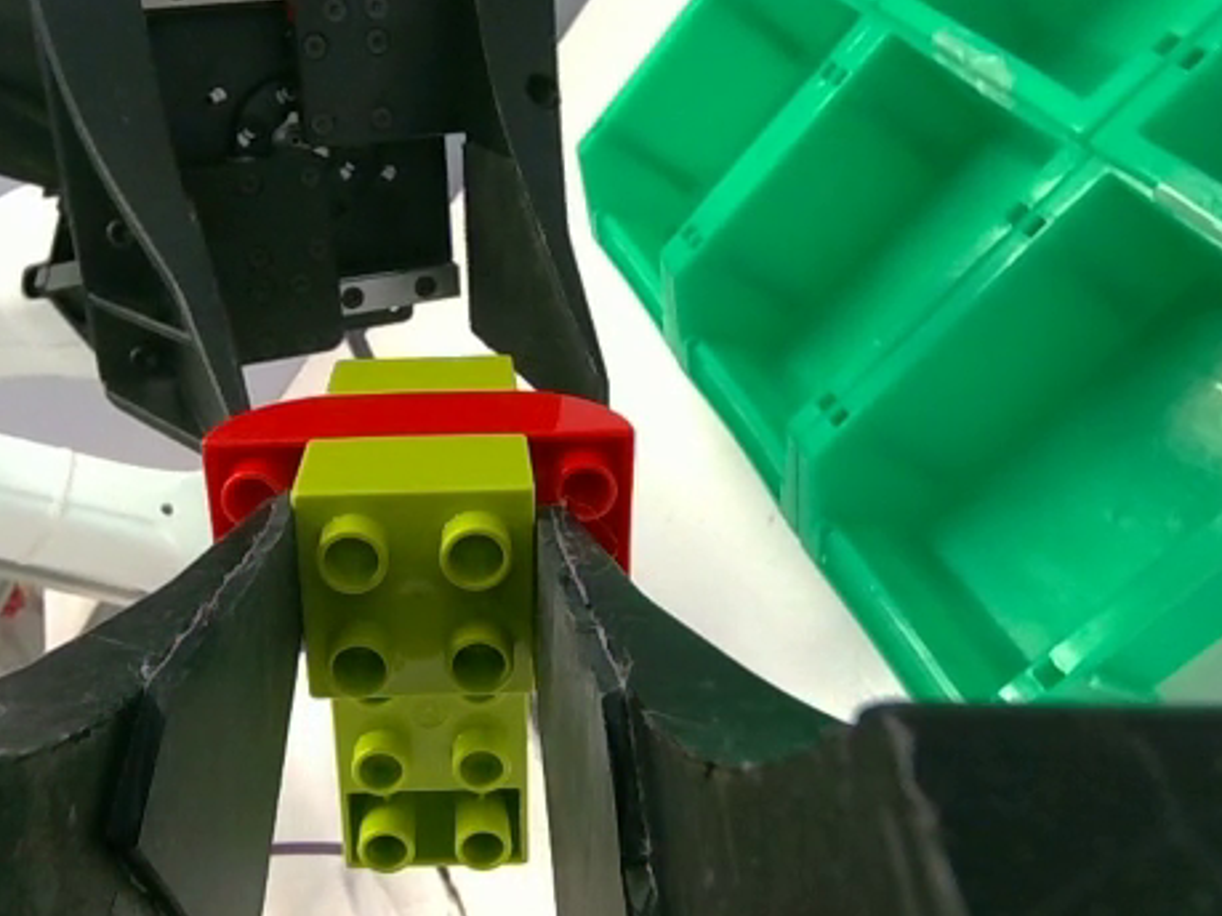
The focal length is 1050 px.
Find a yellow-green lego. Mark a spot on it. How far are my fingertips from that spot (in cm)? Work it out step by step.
Where the fingertips would meet: at (420, 518), depth ≈ 14.9 cm
Yellow-green lego: at (411, 525), depth ≈ 13.6 cm
Forward = object depth - fingertip depth = 13.6 - 14.9 = -1.3 cm
Right of the fingertips ≈ -0.1 cm
Down from the fingertips ≈ -0.1 cm
Total distance = √(forward² + right² + down²) = √((-1.3)² + (-0.1)² + (-0.1)²) = 1.3 cm
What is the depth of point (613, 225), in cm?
57.2
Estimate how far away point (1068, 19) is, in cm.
42.9
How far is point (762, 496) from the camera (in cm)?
48.6
